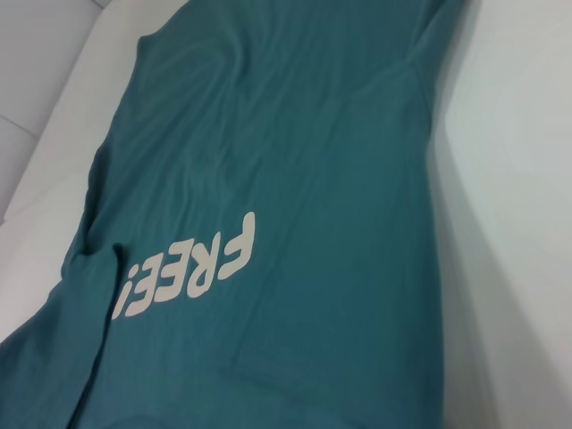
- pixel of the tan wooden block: not in view
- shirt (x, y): 294,135
